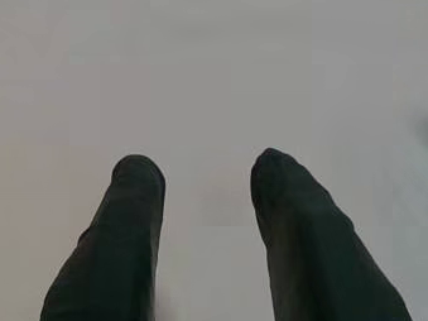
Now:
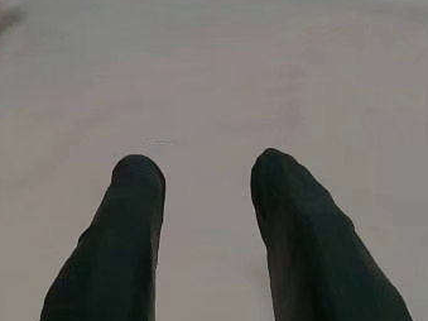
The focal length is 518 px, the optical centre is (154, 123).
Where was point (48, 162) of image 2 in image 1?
out of view
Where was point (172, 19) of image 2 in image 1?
out of view
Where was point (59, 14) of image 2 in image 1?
out of view
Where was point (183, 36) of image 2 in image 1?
out of view
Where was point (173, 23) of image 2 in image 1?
out of view
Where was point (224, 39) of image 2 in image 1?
out of view
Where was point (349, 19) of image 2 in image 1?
out of view
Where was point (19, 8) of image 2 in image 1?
out of view
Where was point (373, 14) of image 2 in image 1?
out of view
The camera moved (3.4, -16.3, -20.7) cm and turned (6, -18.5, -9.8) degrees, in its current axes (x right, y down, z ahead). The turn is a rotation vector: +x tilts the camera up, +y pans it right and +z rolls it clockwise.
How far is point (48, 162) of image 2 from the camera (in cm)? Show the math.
Same point in image 1: out of view, so can't triangulate
Estimated depth ~ 65.0 cm
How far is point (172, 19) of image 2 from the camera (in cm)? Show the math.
Same point in image 1: out of view, so can't triangulate
Estimated depth ~ 88.7 cm
